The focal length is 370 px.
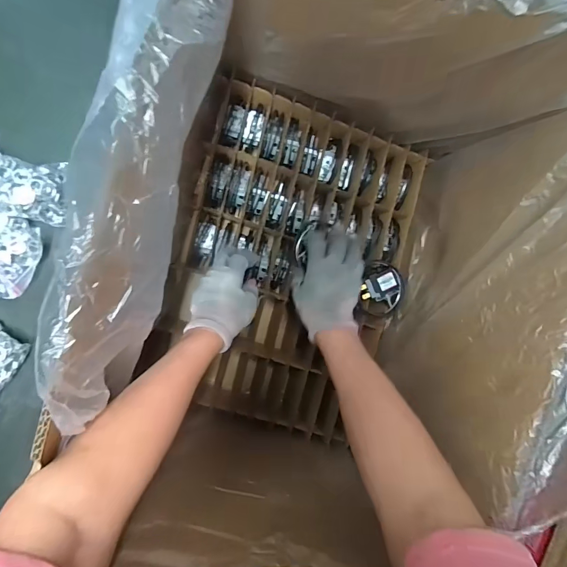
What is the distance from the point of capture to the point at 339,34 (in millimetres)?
339

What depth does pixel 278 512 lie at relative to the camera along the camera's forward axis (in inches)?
15.29

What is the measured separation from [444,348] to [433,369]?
0.030 metres

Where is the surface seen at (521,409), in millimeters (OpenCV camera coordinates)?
(202, 107, 316)

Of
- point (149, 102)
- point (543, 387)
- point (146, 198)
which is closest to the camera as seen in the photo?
point (149, 102)

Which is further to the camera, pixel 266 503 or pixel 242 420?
pixel 242 420

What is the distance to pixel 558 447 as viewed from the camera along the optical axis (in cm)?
30.7

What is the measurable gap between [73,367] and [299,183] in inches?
16.04

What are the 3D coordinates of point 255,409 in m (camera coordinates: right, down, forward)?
(-0.043, 0.192, 0.564)

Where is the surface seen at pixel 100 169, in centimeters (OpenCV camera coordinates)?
(-9.9, -6.1, 19.6)

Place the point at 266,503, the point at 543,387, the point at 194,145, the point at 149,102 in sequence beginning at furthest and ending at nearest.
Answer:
1. the point at 194,145
2. the point at 266,503
3. the point at 543,387
4. the point at 149,102

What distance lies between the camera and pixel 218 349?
0.406m

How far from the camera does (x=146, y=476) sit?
0.293 metres

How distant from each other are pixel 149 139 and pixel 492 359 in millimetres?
354

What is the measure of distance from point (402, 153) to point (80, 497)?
1.828 ft

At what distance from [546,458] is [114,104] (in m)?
0.409

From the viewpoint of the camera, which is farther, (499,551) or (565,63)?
(565,63)

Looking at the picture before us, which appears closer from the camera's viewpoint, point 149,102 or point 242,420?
point 149,102

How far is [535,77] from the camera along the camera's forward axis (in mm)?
326

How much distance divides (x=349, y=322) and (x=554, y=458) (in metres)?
0.223

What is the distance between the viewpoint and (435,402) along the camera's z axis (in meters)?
0.423

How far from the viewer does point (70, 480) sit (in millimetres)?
246

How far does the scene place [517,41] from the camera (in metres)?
0.287
